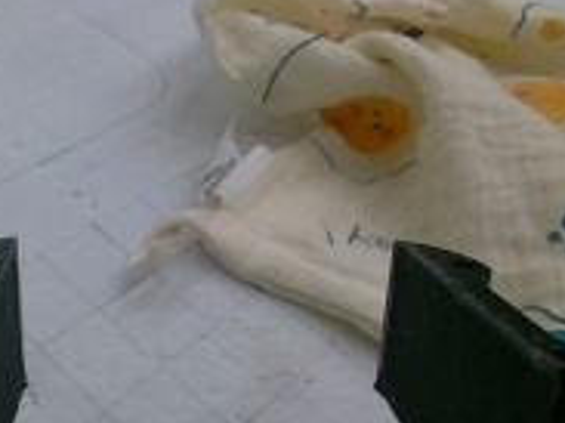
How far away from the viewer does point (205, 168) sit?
8.84 inches

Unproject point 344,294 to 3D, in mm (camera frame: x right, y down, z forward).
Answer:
(16, 23, 192)

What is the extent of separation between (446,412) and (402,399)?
0.037 ft

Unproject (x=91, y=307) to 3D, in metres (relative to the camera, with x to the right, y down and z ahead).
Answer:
(-0.050, 0.025, 0.169)

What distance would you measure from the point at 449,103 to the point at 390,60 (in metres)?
0.02

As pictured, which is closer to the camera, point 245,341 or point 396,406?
point 396,406

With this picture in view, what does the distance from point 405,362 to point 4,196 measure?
13.7 cm

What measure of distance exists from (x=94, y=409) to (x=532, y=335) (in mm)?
101

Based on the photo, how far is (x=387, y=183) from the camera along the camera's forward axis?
22.4 centimetres

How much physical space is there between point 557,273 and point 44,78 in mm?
179

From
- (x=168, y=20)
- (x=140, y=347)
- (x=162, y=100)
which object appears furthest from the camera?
(x=168, y=20)

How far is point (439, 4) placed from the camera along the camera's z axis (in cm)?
27.2

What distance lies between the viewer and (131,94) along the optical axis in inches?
9.77

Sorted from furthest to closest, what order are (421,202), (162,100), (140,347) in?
(162,100) → (421,202) → (140,347)

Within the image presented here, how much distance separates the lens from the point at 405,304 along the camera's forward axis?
0.10 metres

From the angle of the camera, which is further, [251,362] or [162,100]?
[162,100]

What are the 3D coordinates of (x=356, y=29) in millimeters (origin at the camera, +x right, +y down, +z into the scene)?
(25, -65, 255)

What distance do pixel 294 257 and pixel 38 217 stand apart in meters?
0.08

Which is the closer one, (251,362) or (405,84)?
(251,362)

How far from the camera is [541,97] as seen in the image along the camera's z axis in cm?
23.7

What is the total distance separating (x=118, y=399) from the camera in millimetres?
151

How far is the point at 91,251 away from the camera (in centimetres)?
18.4

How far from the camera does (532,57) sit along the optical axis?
273 mm
